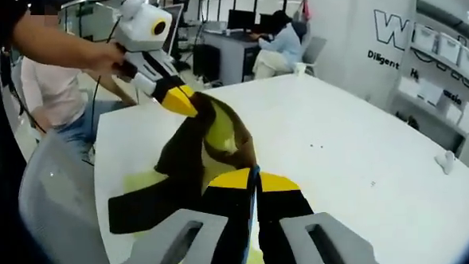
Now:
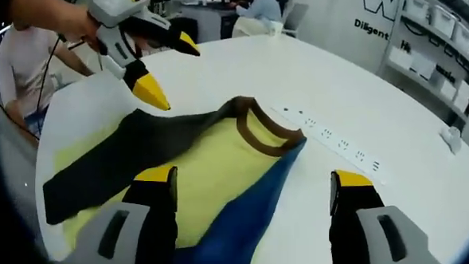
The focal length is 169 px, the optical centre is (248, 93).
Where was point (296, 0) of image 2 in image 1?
[314, 33]
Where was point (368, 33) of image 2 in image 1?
[380, 64]
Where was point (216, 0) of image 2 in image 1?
[238, 29]
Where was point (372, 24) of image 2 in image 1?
[384, 54]
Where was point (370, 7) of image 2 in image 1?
[382, 38]
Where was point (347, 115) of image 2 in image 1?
[354, 148]
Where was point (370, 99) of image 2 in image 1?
[374, 134]
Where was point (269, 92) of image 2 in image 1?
[299, 132]
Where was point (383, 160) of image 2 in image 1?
[378, 181]
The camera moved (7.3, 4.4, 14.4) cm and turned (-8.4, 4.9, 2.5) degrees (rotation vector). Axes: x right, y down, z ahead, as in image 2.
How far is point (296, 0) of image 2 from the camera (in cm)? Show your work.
Same point in image 1: (314, 33)
Lens distortion: too large to triangulate
Depth ≈ 214.2 cm
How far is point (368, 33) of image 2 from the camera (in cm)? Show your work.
Same point in image 1: (380, 64)
Lens distortion: too large to triangulate
Depth ≈ 176.8 cm
